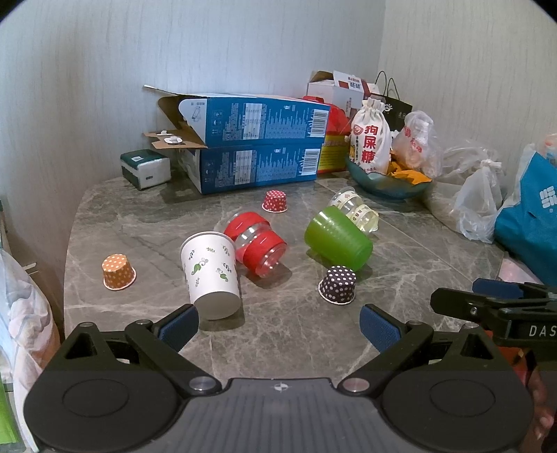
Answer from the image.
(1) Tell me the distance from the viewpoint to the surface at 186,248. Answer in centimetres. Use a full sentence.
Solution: In camera coordinates, the surface at 186,248 has a depth of 28.3 centimetres.
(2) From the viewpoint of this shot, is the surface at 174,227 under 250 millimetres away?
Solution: No.
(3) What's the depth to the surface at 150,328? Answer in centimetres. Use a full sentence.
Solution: From where the picture was taken, the surface at 150,328 is about 9.4 centimetres away.
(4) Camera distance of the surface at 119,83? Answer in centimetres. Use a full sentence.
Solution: Seen from the camera, the surface at 119,83 lies at a depth of 46.4 centimetres.
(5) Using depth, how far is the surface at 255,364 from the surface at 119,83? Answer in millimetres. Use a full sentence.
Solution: The vector from the surface at 255,364 to the surface at 119,83 has a length of 685 millimetres.
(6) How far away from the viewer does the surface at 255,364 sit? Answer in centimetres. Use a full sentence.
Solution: The camera is separated from the surface at 255,364 by 23.5 centimetres.
